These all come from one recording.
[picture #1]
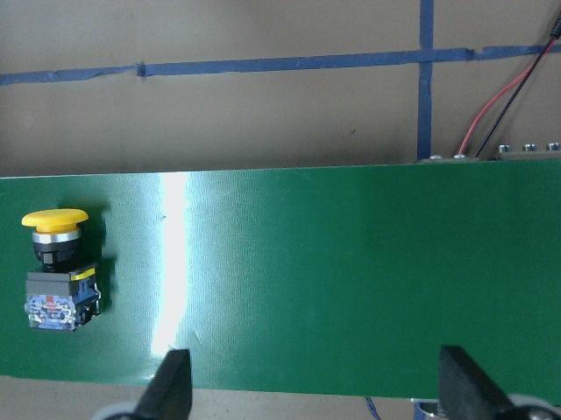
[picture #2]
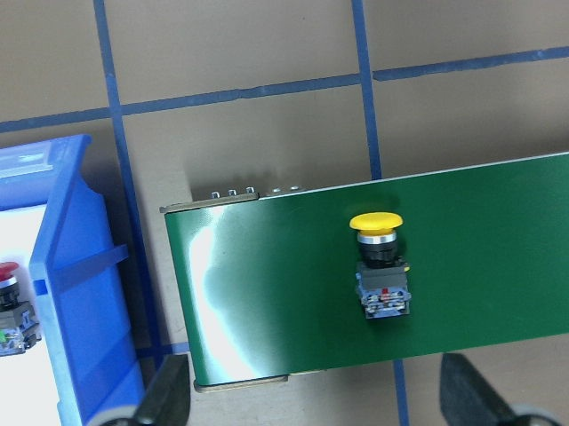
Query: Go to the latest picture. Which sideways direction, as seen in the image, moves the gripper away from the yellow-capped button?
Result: left
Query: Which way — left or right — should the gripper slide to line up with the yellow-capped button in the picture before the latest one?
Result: left
